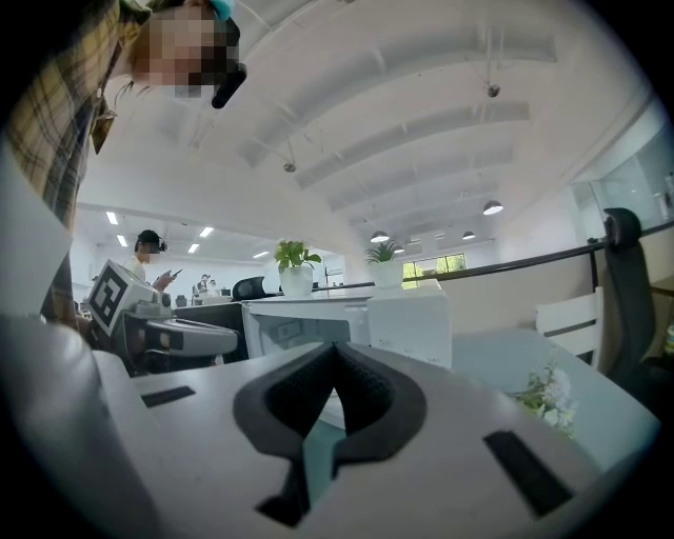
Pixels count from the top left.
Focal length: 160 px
1. Depth check: which is nearer the camera, the spot at (257,194) or the spot at (431,191)?
spot at (257,194)
2. Estimate how far from the lens the spot at (219,227) is. (in m) Digits only.
2.35
3. The spot at (193,259) nearer to the lens than the spot at (260,327)? Write 1 for yes and 0 for no.
0
4. When you look at this picture and think about how far things are from the camera, which would you say is nearer, the spot at (313,178) or the spot at (319,300)?
spot at (319,300)
5. What distance is there between the spot at (313,178) and the spot at (193,259) (m)? Digits only.
4.01
